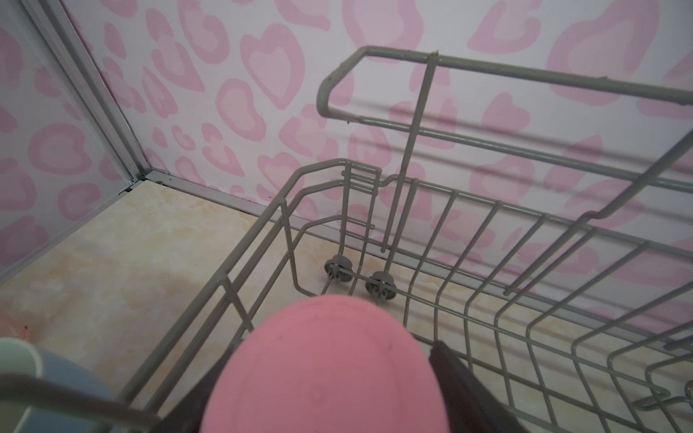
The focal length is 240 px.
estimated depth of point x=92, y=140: 38 cm
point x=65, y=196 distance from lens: 37 cm
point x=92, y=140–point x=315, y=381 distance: 52 cm
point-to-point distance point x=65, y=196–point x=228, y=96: 31 cm
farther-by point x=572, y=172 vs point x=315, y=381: 16 cm
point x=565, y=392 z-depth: 23 cm
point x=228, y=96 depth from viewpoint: 30 cm
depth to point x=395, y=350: 7 cm
